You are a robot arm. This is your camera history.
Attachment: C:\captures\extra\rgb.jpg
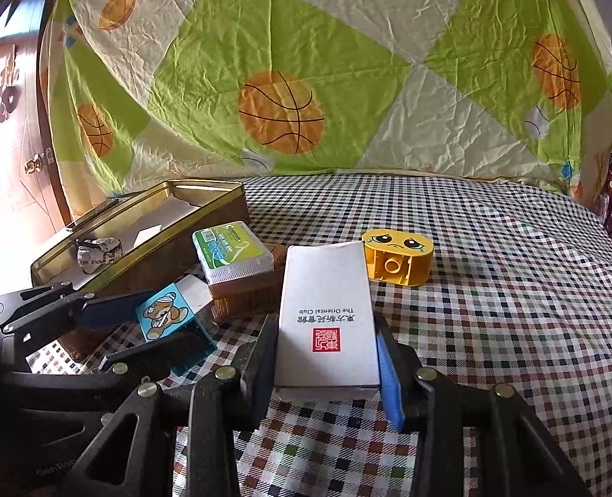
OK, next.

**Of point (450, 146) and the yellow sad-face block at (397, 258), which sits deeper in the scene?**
point (450, 146)

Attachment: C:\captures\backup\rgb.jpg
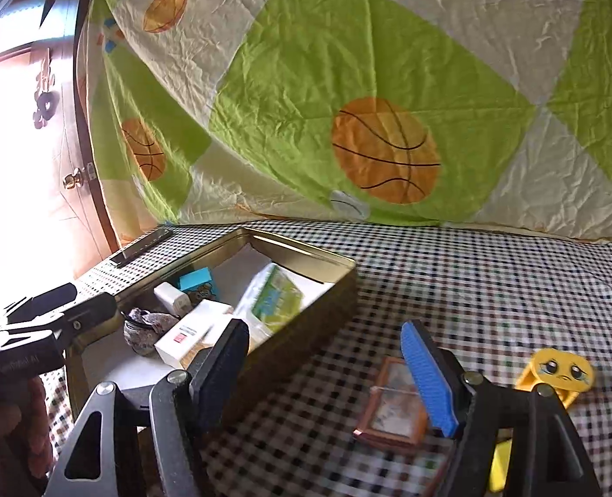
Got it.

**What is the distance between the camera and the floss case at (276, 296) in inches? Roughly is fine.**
9 inches

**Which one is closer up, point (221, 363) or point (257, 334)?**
point (221, 363)

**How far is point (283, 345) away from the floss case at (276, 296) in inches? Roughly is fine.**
2 inches

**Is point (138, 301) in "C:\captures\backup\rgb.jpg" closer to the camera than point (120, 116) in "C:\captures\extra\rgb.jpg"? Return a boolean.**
true

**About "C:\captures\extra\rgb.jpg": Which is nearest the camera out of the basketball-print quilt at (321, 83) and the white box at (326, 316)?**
the white box

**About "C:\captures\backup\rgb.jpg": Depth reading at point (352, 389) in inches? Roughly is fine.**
7 inches

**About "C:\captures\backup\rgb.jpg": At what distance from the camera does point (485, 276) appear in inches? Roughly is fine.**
11 inches

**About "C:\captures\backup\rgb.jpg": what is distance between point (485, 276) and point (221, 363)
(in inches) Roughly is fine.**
12 inches

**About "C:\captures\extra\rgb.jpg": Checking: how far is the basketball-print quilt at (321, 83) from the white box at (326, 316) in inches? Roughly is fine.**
16 inches

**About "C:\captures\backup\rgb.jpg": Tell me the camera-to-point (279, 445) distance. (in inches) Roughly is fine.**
6 inches

